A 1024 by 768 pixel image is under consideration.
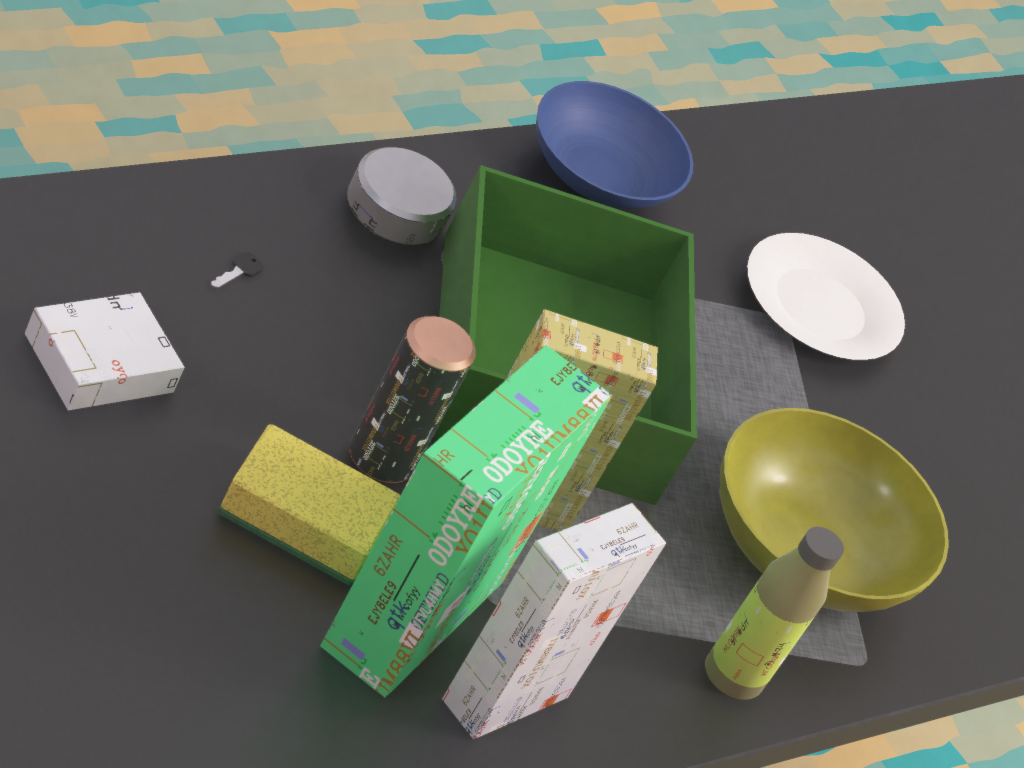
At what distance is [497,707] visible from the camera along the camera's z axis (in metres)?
2.063

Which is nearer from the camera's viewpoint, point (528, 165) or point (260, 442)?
point (260, 442)

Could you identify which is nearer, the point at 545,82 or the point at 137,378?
the point at 137,378

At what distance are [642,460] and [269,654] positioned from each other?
0.368 metres

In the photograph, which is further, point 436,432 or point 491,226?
point 491,226

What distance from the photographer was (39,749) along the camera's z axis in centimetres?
193.7

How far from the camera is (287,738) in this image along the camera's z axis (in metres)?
2.021

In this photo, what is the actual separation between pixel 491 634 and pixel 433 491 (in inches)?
5.21

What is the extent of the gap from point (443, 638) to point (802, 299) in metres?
0.580

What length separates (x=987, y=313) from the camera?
2650 mm

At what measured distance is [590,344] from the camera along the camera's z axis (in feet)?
7.039

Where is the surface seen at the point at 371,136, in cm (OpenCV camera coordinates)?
(-17.9, -31.6, 380.0)

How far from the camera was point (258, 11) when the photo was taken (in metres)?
3.888

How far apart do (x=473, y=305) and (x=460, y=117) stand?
165.1 centimetres

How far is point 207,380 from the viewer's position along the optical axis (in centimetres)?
222.5

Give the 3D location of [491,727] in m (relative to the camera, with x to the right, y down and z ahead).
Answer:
(-0.014, 0.241, 2.087)

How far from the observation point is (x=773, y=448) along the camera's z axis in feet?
7.774
